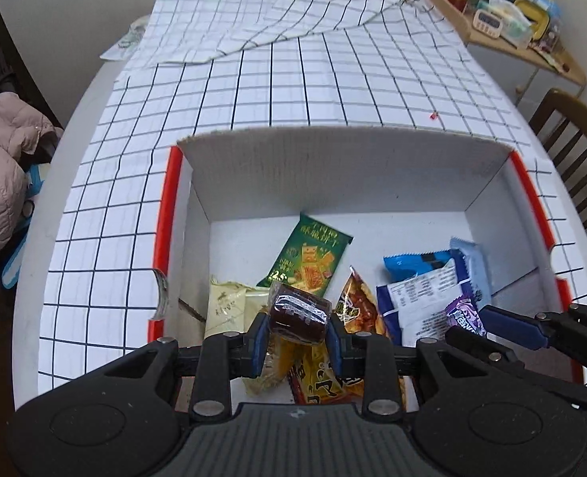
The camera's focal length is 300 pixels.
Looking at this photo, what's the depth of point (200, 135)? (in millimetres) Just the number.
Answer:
189
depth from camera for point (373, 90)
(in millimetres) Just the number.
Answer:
385
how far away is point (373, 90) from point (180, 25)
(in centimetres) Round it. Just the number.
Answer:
43
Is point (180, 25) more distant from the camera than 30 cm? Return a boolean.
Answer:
true
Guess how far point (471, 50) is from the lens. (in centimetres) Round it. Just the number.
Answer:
50
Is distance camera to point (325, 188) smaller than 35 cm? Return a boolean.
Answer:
true
